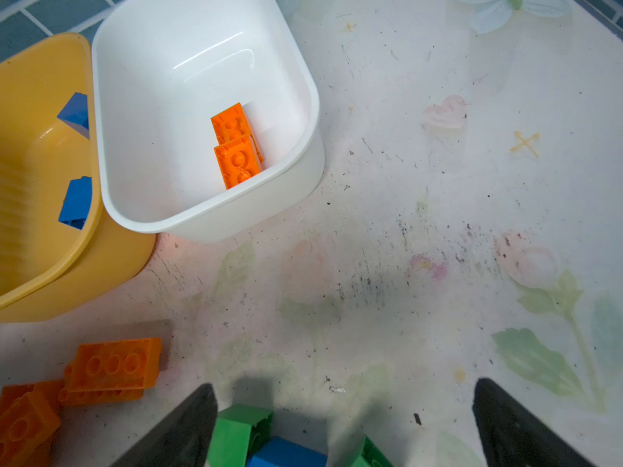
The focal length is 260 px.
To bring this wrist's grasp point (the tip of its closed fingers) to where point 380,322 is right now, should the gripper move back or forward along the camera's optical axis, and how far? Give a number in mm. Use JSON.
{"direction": "forward", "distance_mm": 93}

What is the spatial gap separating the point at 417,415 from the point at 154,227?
0.666 ft

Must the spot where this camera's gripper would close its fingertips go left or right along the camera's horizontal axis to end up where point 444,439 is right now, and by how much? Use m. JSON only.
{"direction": "right", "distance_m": 0.073}

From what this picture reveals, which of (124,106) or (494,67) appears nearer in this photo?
(494,67)

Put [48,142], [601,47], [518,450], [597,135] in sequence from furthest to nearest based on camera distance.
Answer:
[48,142]
[601,47]
[597,135]
[518,450]

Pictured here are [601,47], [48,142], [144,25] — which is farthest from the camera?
[48,142]

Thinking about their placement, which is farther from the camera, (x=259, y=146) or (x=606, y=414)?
(x=259, y=146)

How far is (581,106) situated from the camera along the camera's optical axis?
0.633 feet

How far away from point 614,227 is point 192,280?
32.5cm

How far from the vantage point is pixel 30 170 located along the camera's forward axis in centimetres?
33.8

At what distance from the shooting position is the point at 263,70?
0.29m

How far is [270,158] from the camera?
0.836 ft

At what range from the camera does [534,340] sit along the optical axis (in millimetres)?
154

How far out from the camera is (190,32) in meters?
0.31

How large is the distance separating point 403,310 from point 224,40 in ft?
1.08

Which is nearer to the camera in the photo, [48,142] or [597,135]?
[597,135]

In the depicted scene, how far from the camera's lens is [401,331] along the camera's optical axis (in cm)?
17.9

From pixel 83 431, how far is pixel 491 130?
15.82 inches

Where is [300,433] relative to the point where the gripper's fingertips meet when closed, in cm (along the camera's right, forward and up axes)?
(-1.7, 8.5, -7.4)

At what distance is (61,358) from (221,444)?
0.629 ft

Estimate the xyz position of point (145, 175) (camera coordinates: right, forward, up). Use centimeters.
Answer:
(-13.9, 24.4, 4.5)

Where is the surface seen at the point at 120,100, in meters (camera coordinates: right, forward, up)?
(-0.168, 0.261, 0.110)

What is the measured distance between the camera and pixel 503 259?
6.86 inches

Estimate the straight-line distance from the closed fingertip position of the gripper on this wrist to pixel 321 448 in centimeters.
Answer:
11.2

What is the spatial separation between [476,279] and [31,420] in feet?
1.08

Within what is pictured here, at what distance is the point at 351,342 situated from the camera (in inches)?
7.34

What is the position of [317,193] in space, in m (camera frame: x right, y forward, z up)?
(0.007, 0.233, 0.032)
